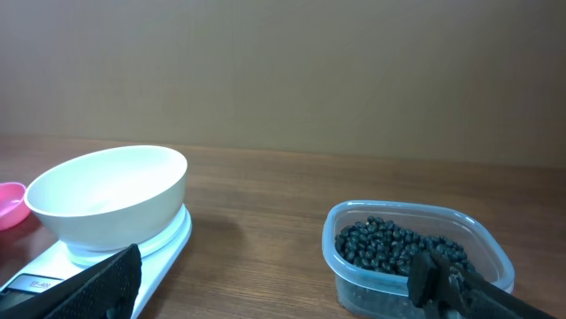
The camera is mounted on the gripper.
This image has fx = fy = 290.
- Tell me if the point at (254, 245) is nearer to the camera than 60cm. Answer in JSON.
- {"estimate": true}
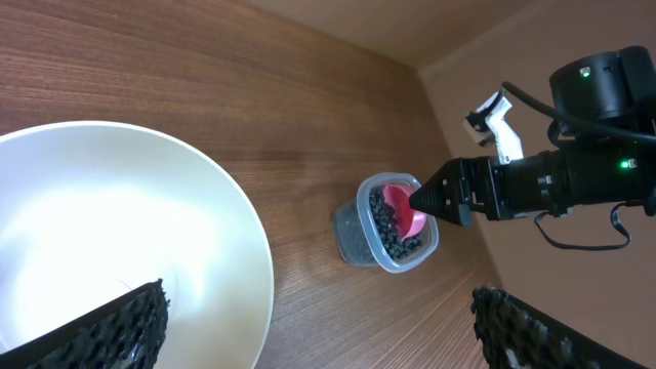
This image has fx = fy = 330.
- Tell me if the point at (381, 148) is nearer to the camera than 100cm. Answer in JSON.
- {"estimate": true}
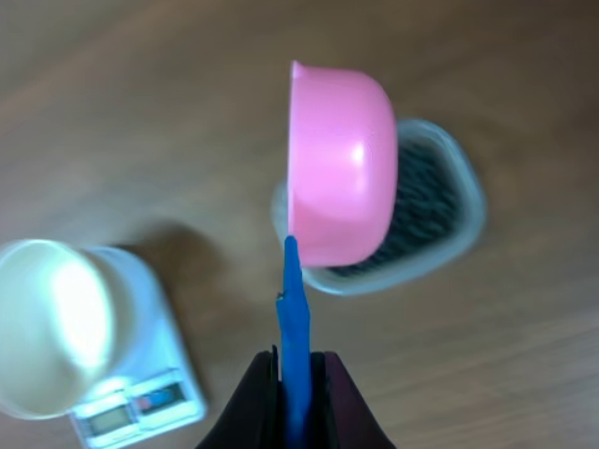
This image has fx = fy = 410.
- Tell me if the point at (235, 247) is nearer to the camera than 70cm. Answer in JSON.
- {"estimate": true}
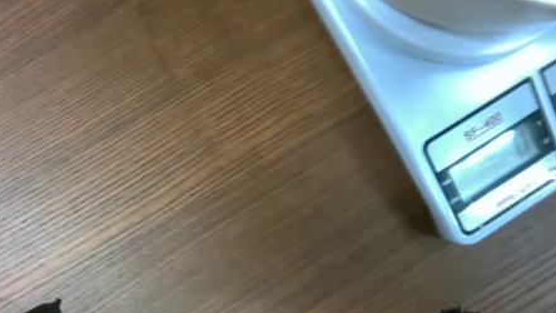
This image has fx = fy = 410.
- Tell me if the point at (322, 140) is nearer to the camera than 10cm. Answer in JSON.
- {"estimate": false}
